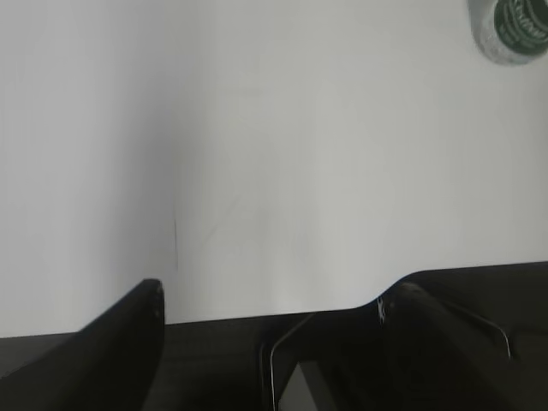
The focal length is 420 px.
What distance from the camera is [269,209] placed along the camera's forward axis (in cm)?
34.7

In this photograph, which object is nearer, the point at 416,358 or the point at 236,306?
the point at 416,358

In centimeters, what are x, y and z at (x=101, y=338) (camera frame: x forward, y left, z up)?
(8.5, 3.5, -2.9)

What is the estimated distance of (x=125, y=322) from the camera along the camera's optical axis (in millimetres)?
92

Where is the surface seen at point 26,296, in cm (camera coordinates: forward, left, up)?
(34.3, 20.2, -8.4)

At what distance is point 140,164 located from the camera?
35.8cm

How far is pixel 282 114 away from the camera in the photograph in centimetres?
36.1

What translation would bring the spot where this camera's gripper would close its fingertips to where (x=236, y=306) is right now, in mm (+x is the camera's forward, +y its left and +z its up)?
(217, 34, -58)

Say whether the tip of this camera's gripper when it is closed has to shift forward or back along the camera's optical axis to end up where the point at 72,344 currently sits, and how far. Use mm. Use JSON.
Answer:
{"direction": "back", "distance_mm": 37}

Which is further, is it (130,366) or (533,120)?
(533,120)

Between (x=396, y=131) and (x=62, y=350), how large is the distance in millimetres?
318

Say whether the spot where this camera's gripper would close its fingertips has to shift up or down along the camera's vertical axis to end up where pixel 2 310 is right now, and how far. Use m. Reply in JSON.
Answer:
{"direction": "down", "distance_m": 0.062}

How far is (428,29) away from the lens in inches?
14.49

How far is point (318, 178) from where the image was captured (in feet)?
1.15

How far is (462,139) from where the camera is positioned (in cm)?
35.0

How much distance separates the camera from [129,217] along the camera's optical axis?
351mm

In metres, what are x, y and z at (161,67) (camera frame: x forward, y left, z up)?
(0.373, 0.102, 0.111)

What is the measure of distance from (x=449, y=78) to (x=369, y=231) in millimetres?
149

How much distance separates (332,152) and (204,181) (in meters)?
0.11

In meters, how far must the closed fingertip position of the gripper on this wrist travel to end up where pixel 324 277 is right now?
0.22

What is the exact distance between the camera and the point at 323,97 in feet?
1.19

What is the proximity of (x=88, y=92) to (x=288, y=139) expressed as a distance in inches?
7.13

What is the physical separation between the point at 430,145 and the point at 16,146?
0.35m

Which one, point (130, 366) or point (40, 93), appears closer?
point (130, 366)

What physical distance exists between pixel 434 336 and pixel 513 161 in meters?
0.30
